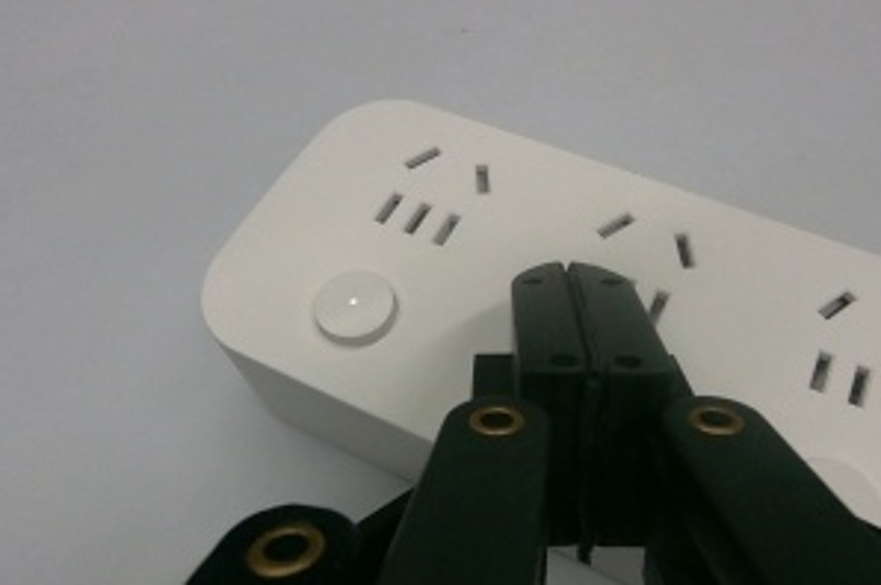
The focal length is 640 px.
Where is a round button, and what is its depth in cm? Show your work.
Position in the image: (356, 308)
Edge pixels: (314, 310), (397, 310)
Size in the image = 397 - 314 = 83 px
Real size: about 1.5 cm
Distance = focal length * real size / size in the image = 640 * 1.5 / 83 = 11.6 cm
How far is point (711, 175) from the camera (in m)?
0.171
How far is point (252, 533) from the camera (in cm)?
6.3
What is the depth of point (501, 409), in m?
0.079
